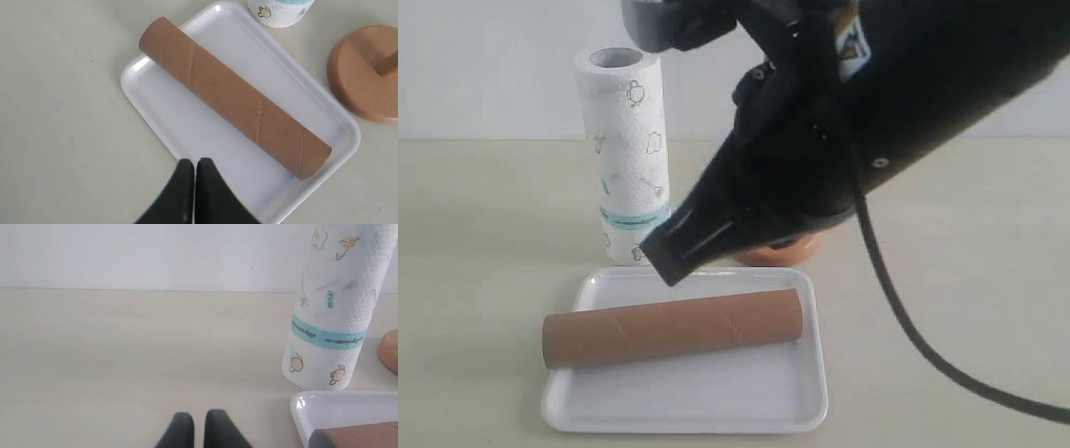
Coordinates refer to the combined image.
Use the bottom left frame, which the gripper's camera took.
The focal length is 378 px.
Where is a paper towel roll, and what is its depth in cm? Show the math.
Location: (340, 286)
Edge pixels: (302, 269), (379, 294)
Size in pixels = sqrt((379 - 302)^2 + (294 - 269)^2) = 81 px
Actual size ≈ 7.9 cm
Depth = focal length * actual size / size in pixels = 378 * 7.9 / 81 = 36.9 cm
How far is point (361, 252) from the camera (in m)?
0.353
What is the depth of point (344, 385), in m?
0.441
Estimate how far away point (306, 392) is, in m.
0.414
